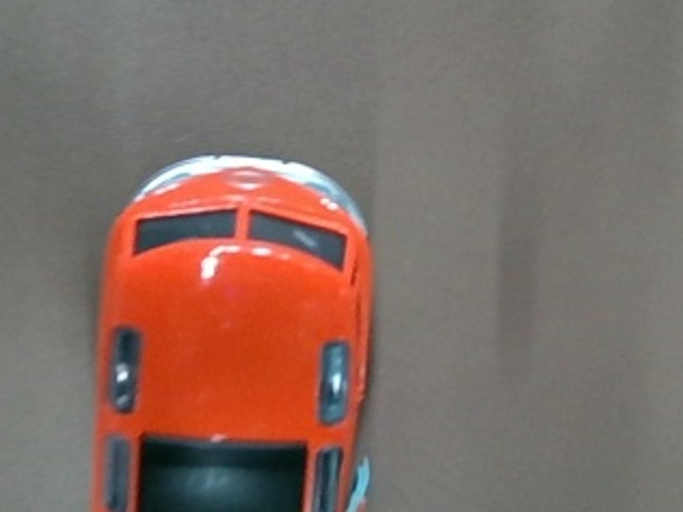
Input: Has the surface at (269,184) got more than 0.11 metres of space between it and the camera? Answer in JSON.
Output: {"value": true}
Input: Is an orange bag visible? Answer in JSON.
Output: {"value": false}
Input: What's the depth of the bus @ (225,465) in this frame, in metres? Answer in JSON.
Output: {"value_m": 0.141}
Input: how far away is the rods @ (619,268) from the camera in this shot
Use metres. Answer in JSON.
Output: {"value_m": null}
